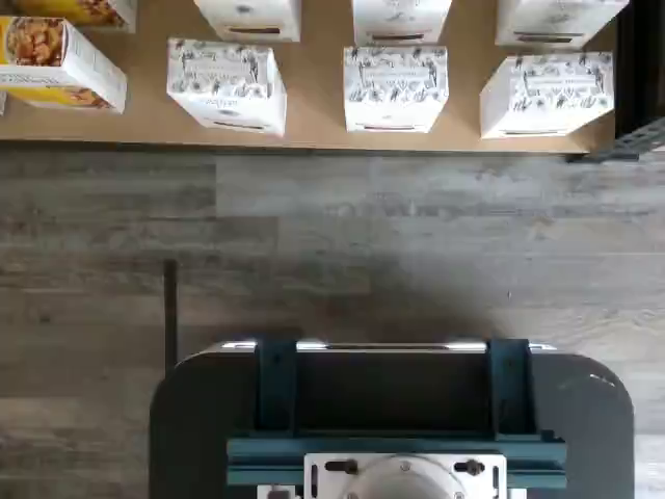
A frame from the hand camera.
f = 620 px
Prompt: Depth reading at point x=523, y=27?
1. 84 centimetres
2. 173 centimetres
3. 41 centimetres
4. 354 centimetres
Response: 1.

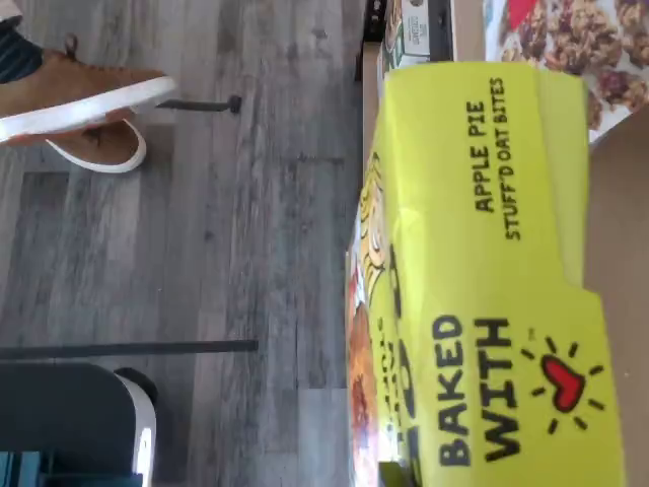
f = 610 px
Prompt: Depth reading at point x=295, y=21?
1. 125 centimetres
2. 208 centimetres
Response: 1.

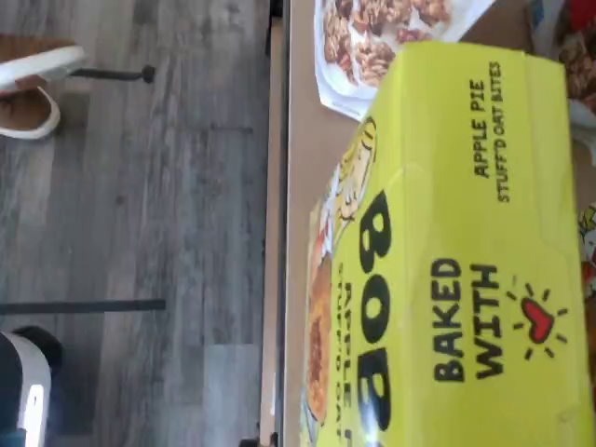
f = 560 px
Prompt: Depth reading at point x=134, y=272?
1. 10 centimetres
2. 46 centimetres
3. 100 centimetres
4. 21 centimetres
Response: 3.

